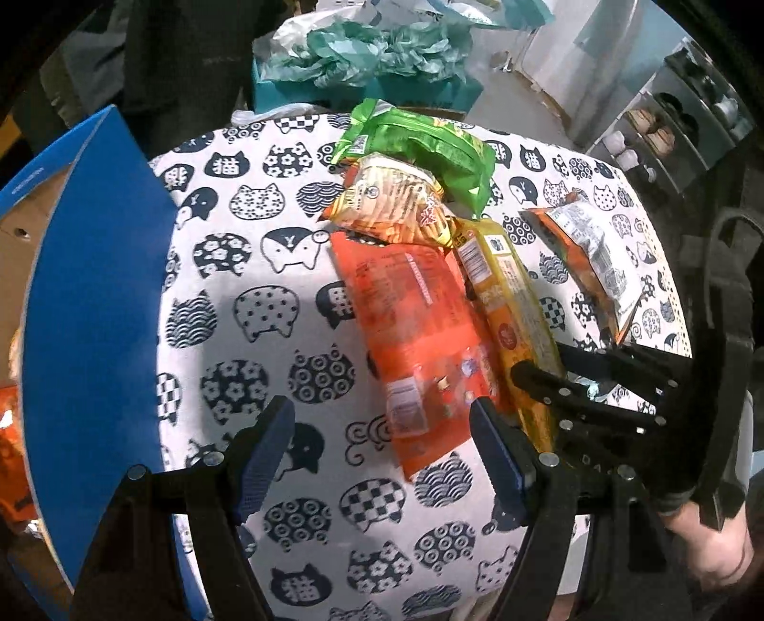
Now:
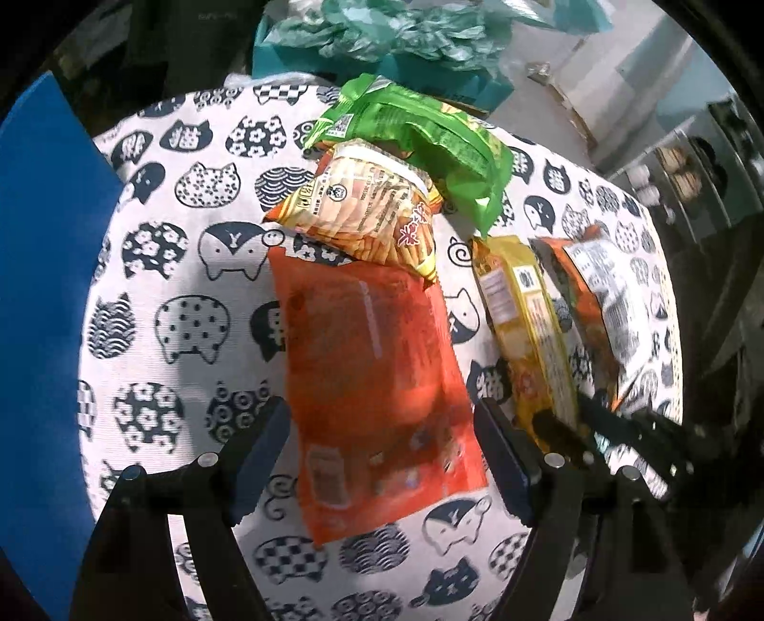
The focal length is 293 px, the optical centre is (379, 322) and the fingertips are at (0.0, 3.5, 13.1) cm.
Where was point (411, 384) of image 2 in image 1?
[454, 324]
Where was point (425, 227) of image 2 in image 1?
[438, 209]
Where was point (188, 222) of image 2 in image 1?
[248, 231]
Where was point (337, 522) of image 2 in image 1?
[419, 449]
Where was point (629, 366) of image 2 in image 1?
[622, 301]
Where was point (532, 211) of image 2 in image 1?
[517, 190]
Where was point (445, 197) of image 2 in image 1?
[445, 190]
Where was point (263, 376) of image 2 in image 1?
[332, 341]
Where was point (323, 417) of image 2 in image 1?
[397, 357]
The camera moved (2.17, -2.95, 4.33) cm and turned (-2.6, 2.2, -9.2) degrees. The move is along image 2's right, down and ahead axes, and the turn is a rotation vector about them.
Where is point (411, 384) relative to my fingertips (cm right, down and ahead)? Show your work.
Match in image 1: (454, 324)
Lens distortion: small
With the camera's turn undone = (454, 324) rotated by (2.6, -2.2, 9.2) degrees = (442, 322)
Shift in y = 322 - 384 = -62 px
Pixels from centre = 322 - 322 = 0 px
Depth = (focal length * move down - pixels from centre * move ahead) / shift = (293 * (-2.95) - 0 * 4.33) / (-62) = (-864.35 - 0) / (-62) = -864.35 / (-62) = 13.9 cm
Right of the camera = (x - centre x) * depth / focal length = (411 - 379) * 13.9 / 293 = 1.5 cm
Down from the camera = (y - centre y) * depth / focal length = (384 - 322) * 13.9 / 293 = 2.9 cm
From the fingertips = (right, down, depth) - fingertips = (1.5, 2.9, 13.9) - (0.0, 3.5, 13.1) = (1.5, -0.6, 0.8) cm
Would the fingertips close on that exact spot? maybe
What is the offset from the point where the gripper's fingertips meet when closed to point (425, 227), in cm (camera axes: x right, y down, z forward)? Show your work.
Match in image 1: (438, 209)
Lens distortion: too large to triangulate
Depth ≈ 13.3 cm
Right of the camera ≈ 2.1 cm
Down from the camera ≈ -4.5 cm
From the fingertips = (right, down, depth) - fingertips = (2.1, -4.5, 13.3) - (0.0, 3.5, 13.1) = (2.1, -8.0, 0.2) cm
Would the fingertips close on that exact spot? no
